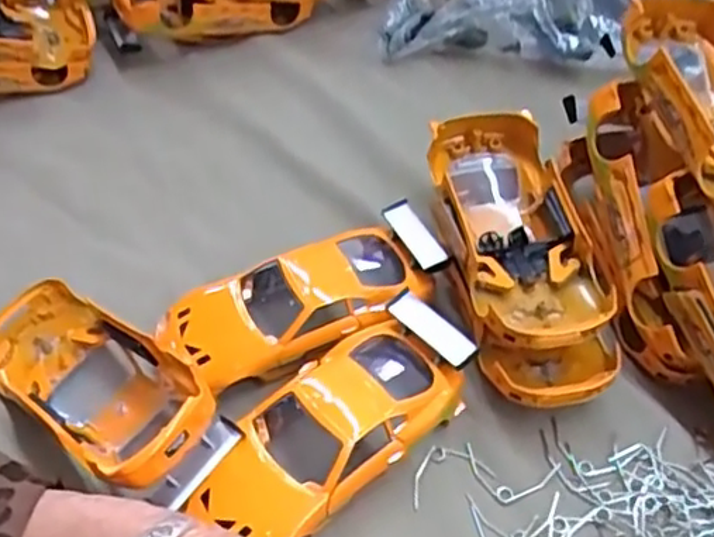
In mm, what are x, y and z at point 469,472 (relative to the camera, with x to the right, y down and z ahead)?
(46, 83, 324)

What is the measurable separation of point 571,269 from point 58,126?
318 mm

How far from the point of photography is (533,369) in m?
0.344

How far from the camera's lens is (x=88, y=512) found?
26.6cm

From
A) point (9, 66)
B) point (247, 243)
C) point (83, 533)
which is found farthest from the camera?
point (9, 66)

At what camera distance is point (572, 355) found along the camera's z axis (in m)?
0.348

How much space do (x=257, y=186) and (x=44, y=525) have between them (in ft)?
0.718

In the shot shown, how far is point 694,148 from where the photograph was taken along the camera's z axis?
0.319m

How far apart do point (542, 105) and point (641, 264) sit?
20.6cm

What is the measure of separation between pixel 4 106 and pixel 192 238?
17.6 cm

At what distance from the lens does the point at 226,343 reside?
34.5 cm

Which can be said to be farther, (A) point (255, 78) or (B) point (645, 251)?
(A) point (255, 78)

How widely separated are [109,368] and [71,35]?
9.84 inches

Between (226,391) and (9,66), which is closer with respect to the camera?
(226,391)

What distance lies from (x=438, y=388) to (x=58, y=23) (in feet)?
1.158

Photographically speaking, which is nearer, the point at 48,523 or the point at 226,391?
the point at 48,523

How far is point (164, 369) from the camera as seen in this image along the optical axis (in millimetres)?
332

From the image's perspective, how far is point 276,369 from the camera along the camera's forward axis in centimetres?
34.5

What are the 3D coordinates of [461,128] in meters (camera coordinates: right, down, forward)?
(0.052, -0.069, 0.394)

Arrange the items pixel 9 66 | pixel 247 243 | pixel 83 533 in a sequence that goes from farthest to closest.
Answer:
1. pixel 9 66
2. pixel 247 243
3. pixel 83 533

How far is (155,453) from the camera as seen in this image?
0.934ft

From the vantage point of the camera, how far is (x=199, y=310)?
0.356 m

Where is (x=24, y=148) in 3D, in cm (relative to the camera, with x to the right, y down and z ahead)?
(-19.5, -7.0, 45.8)
